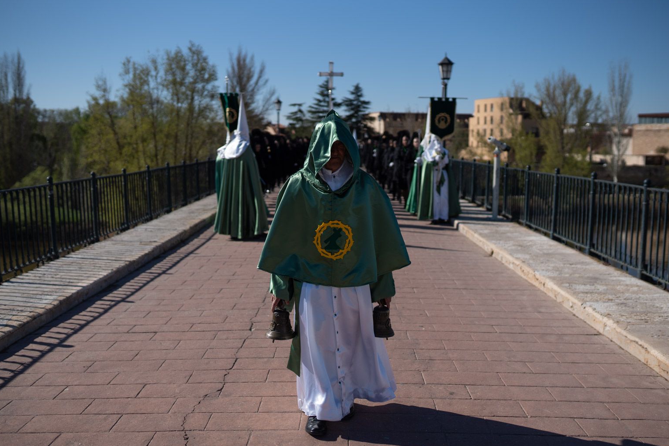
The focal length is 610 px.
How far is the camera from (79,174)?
55725mm

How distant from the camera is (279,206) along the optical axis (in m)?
3.75

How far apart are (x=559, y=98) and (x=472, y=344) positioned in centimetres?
6036

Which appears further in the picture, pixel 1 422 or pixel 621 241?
pixel 621 241

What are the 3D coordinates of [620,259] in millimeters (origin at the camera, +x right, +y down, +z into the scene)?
(3885, 493, 8279)

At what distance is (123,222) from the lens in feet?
38.9

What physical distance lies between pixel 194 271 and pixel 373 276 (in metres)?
5.41

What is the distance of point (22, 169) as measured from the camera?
55581mm

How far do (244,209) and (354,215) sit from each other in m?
7.67

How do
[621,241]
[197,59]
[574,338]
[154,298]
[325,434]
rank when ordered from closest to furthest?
[325,434] → [574,338] → [154,298] → [621,241] → [197,59]

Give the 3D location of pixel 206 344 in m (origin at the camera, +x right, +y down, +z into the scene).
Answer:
(-1.13, 1.08, 5.35)

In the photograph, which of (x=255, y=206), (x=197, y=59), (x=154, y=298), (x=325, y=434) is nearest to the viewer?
(x=325, y=434)

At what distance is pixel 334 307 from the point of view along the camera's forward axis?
147 inches

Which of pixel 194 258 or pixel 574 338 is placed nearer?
pixel 574 338

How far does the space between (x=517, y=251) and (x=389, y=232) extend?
6286 millimetres

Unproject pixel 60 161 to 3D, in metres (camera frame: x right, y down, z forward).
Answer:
(-31.38, -7.04, 69.03)

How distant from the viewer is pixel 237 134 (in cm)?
1129

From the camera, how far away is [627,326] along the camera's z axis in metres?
5.46

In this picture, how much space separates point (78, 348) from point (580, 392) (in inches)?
161

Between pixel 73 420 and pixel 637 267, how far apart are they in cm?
677

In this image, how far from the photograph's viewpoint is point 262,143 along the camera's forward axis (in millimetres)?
17254

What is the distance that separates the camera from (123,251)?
932 centimetres

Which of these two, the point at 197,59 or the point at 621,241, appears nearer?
the point at 621,241
